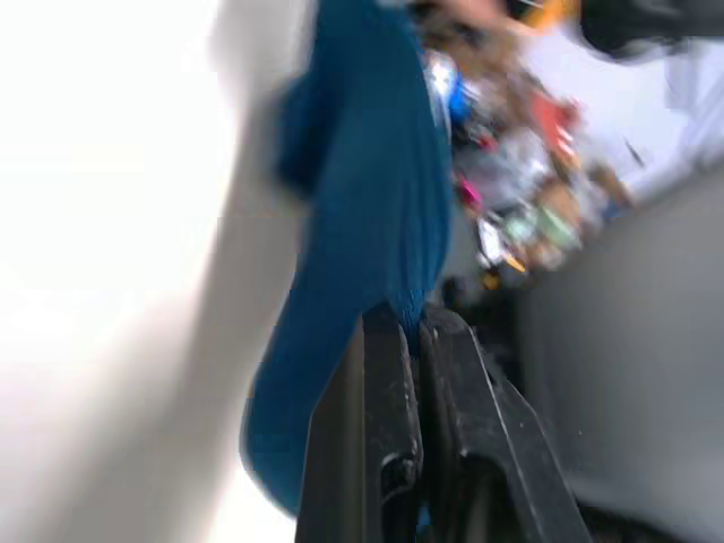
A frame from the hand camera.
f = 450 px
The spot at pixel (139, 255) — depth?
129 mm

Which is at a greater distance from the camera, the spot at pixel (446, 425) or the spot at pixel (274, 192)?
the spot at pixel (274, 192)

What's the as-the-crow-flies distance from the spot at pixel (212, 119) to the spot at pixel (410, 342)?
129 mm

